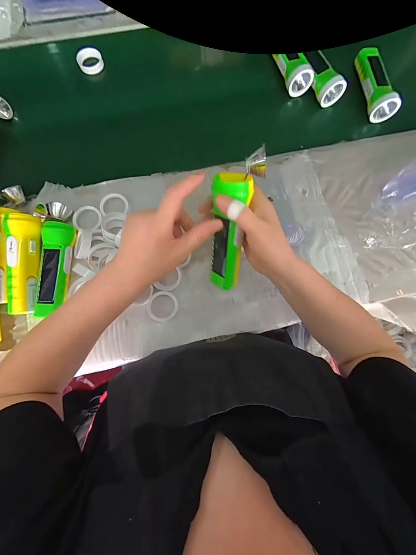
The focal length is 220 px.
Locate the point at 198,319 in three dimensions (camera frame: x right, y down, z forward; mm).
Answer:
(-16, 74, 399)

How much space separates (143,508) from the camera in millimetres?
137

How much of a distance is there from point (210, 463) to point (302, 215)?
1.346 feet

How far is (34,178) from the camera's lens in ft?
1.633

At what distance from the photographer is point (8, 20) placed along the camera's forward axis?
1.535 ft

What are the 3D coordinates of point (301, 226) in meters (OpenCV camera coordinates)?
(0.178, -0.097, 0.429)

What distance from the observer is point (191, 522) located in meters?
0.143

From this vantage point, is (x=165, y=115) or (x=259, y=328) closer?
(x=259, y=328)

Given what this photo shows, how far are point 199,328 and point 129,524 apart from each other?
0.890 feet

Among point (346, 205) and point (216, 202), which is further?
point (346, 205)

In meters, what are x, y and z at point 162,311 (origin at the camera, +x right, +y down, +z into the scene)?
(-0.080, 0.060, 0.397)

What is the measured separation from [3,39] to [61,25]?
119 millimetres

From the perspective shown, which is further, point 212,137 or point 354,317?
point 212,137

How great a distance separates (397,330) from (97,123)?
2.983 ft

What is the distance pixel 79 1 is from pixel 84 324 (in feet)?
2.135

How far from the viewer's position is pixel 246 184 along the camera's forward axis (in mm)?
258

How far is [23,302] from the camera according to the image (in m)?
0.359

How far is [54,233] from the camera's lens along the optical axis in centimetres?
37.9

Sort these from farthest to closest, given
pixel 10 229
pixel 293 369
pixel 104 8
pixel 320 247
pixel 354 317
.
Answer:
pixel 104 8
pixel 320 247
pixel 10 229
pixel 354 317
pixel 293 369

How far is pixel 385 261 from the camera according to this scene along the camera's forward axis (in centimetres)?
42.4

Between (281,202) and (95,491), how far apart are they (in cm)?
46.6

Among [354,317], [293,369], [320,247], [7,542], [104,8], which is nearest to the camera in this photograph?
[7,542]

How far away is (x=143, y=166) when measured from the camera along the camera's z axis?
0.577 meters
